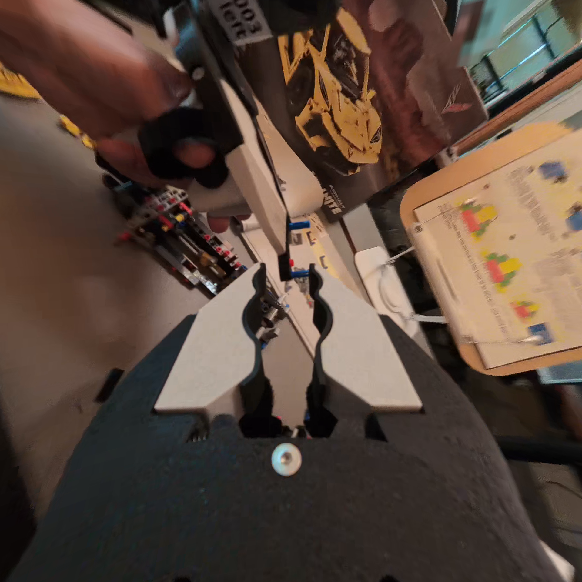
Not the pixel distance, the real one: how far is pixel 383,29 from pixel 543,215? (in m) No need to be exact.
roughly 0.34 meters

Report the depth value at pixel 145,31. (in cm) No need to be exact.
roughly 33 centimeters

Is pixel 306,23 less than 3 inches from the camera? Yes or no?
no

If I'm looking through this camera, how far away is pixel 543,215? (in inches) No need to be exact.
roughly 14 inches

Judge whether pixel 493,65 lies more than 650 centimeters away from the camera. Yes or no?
no

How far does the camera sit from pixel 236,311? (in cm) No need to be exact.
roughly 10 centimeters

